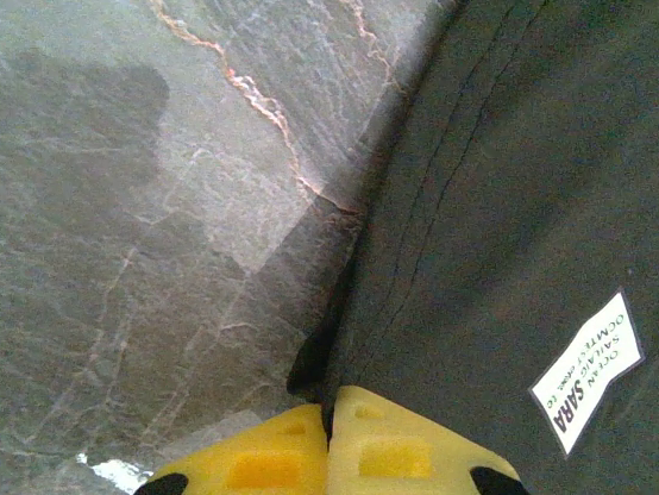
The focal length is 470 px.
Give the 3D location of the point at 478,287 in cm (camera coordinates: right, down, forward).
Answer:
(3.9, 1.0, 12.3)

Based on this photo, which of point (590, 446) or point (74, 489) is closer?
point (74, 489)

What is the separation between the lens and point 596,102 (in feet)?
0.433

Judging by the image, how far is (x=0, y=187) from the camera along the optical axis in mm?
72

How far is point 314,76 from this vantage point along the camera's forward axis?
0.091 m

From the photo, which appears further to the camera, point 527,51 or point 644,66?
point 644,66

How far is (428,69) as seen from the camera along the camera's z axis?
0.103 meters

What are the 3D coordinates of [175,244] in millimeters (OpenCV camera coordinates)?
(-29, -1, 86)

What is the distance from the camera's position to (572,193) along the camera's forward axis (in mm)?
135

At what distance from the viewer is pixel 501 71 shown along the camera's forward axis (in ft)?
0.371

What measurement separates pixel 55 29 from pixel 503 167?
0.328 ft

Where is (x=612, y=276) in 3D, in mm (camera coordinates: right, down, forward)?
(93, 10, 154)

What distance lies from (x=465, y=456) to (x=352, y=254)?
0.163 feet

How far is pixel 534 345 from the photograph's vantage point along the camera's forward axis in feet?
0.458

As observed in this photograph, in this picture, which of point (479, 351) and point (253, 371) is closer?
point (253, 371)

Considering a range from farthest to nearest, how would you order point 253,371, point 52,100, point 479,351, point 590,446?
point 590,446, point 479,351, point 253,371, point 52,100

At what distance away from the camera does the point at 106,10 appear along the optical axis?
73 mm

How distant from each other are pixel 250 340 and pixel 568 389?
4.45 inches

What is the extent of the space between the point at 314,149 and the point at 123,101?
0.119ft

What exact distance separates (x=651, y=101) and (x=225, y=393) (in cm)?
15.1

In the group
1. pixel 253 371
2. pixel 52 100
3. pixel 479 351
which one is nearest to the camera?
pixel 52 100

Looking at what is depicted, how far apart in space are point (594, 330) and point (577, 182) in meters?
0.053

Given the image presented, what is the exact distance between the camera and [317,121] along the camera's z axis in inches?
3.69
